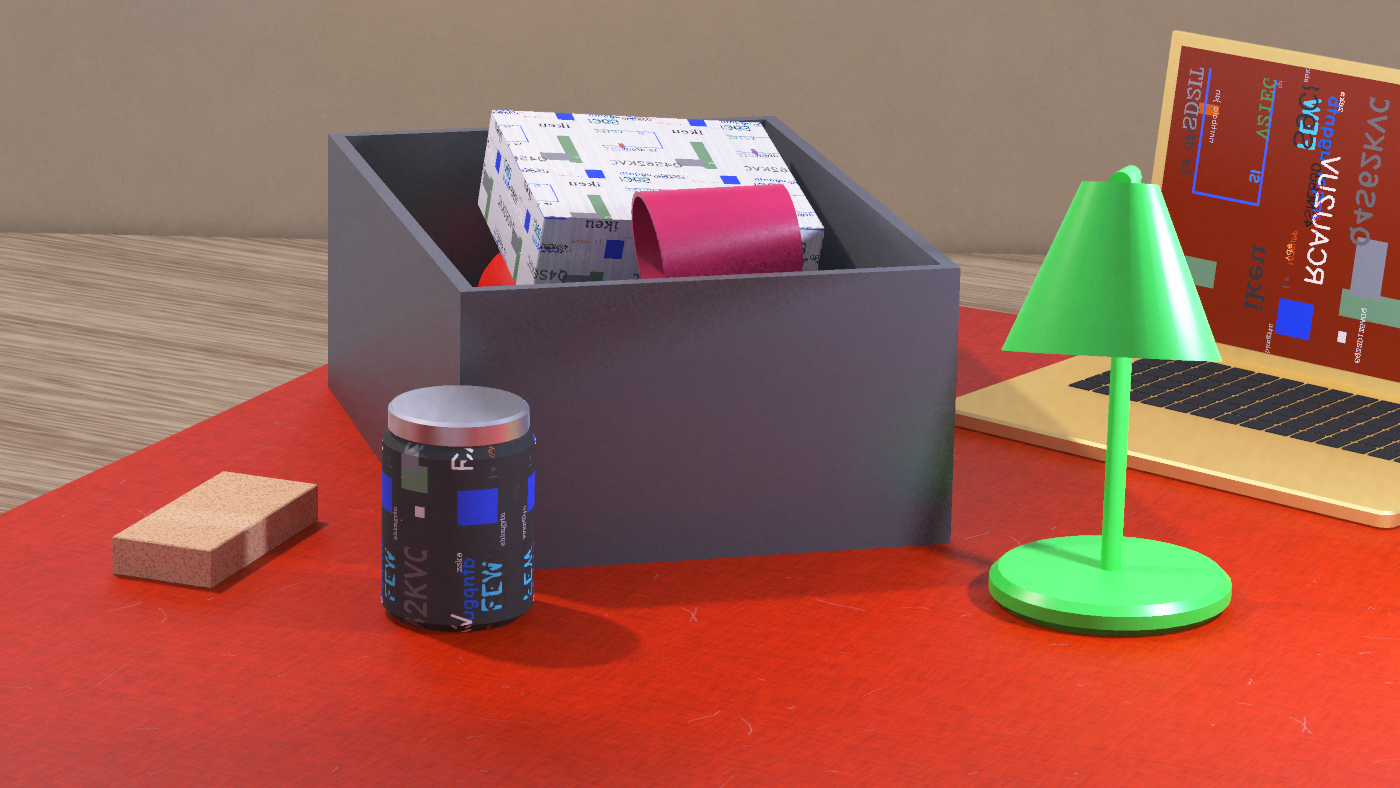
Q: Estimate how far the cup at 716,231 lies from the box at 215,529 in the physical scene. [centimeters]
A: 35 cm
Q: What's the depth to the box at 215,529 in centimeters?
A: 289 cm
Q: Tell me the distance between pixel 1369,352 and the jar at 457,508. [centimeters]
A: 76 cm
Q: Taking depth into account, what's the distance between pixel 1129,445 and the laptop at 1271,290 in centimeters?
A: 23 cm
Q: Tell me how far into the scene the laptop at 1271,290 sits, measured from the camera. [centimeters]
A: 331 cm
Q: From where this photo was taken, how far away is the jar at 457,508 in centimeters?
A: 277 cm
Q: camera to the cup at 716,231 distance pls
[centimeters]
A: 296 cm
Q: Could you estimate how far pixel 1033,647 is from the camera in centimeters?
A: 279 cm
